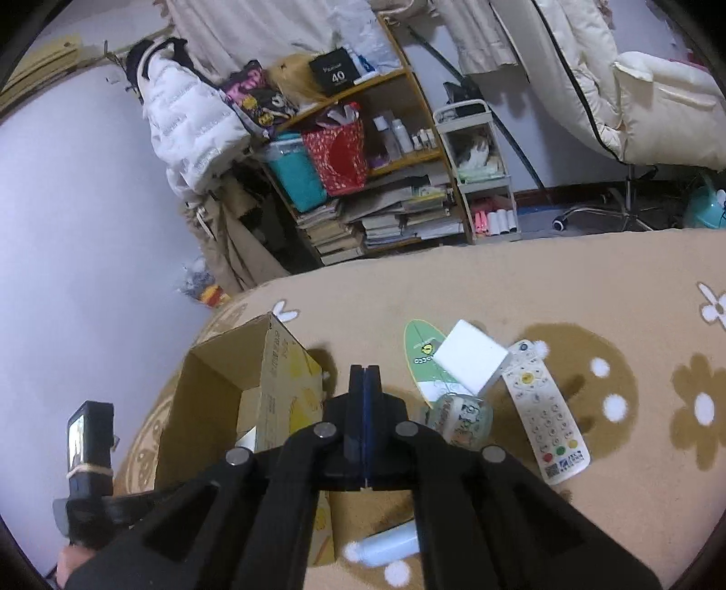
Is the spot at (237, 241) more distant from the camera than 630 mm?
Yes
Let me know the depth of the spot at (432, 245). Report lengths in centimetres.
110.7 cm
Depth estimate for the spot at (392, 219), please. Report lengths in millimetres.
1072 mm
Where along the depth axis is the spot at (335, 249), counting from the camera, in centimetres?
119.9 cm
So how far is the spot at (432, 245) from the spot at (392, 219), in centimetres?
19.8 cm
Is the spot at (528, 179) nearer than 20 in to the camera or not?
No
